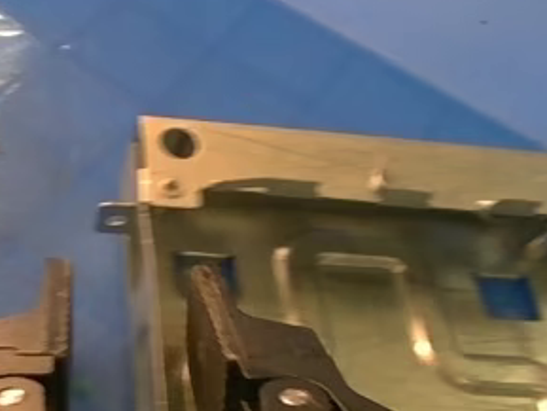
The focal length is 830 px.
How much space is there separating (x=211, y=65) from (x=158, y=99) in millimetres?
26

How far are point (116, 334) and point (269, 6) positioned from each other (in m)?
0.145

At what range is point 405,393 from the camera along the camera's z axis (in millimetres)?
180

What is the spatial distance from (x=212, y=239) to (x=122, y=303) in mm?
38

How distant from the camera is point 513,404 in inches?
7.32

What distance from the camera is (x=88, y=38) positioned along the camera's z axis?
0.257m

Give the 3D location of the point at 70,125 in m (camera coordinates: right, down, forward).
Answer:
(-0.058, -0.023, 0.232)

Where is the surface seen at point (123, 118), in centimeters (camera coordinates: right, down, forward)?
(-4.4, -2.6, 24.1)

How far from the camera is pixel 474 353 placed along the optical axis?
190mm

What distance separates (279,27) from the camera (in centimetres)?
29.1

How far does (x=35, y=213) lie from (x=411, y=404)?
10.3 cm

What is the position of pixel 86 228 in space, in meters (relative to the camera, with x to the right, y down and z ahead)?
(-0.049, 0.006, 0.212)

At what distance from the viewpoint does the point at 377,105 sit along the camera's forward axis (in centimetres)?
28.3

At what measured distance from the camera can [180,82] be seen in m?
0.259

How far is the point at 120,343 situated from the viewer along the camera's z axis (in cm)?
19.3

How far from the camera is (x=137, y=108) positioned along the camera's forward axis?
0.804 ft

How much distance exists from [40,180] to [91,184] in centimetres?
1.4
